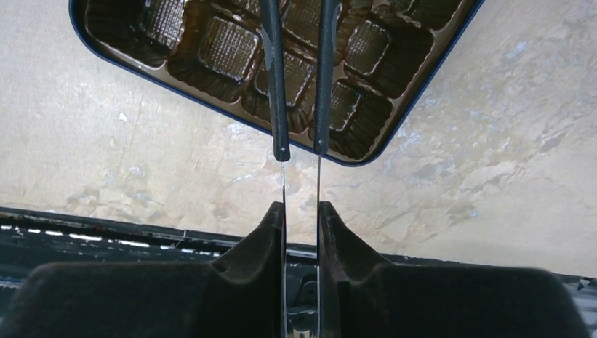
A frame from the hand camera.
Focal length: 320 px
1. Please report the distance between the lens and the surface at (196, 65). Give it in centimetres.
20.5 cm
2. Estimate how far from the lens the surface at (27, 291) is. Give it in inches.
1.3 in
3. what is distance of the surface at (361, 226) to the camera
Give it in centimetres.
29.9 cm
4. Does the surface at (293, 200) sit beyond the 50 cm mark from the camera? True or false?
false
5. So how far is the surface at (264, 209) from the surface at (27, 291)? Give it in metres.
0.250 m
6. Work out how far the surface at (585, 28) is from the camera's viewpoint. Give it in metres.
0.229 m
